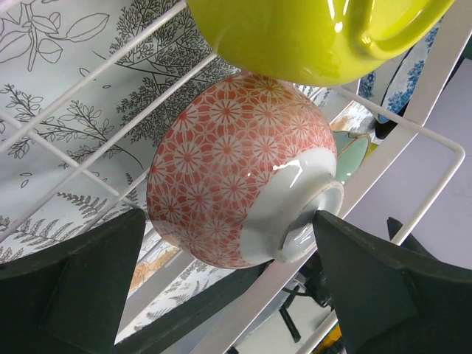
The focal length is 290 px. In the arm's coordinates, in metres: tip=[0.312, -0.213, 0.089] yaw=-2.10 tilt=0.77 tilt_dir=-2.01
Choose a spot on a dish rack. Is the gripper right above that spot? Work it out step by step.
Dish rack: at (456, 27)
Going straight down, the gripper lands at: (227, 214)
Error right in the picture ≈ 0.122 m
Error up in the picture ≈ 0.070 m
Picture right, in the arm's axes = (cos(yaw), sin(yaw)) = (cos(-2.10), sin(-2.10)) = (-0.505, -0.863)
Picture up, in the arm's axes = (-sin(yaw), cos(yaw)) = (0.863, -0.505)
Move = error right × picture right + error up × picture up = 0.122 × (-0.505, -0.863) + 0.070 × (0.863, -0.505) = (-0.001, -0.141) m
Goal = tip + move = (0.312, -0.213) + (-0.001, -0.141) = (0.311, -0.354) m
Distance to move = √((-0.001)² + (-0.141)²) = 0.141 m
Lined up (within 0.02 m)? 0.141 ≥ 0.02, so no
